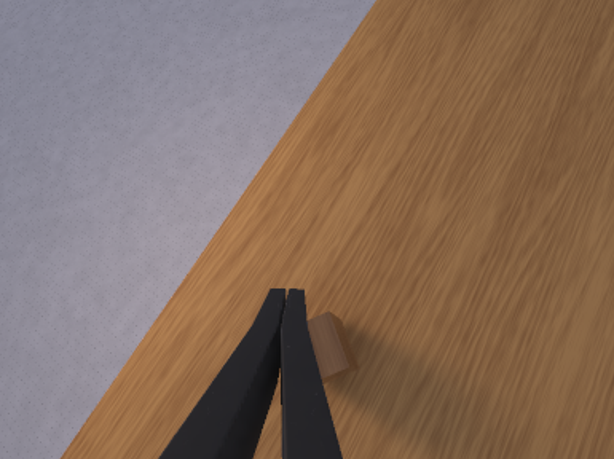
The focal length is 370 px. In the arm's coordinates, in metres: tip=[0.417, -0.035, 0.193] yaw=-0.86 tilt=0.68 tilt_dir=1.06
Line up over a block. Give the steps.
Block: pixel (332, 346)
Where the gripper would land if it went straight down: (376, 355)
Gap right in the picture ≈ -0.032 m
Gap up in the picture ≈ 0.005 m
Picture right, in the arm's axes = (cos(yaw), sin(yaw)) = (cos(-0.86), sin(-0.86)) = (0.652, -0.758)
Picture up, in the arm's axes = (-sin(yaw), cos(yaw)) = (0.758, 0.652)
Move = gap right · picture right + gap up · picture up = -0.032 · (0.652, -0.758) + 0.005 · (0.758, 0.652) = (-0.017, 0.028) m
Target = tip + move = (0.417, -0.035) + (-0.017, 0.028) = (0.400, -0.007) m
Distance to move = √((-0.017)² + 0.028²) = 0.033 m
Lined up already (within 0.02 m)? 0.033 ≥ 0.02, so no
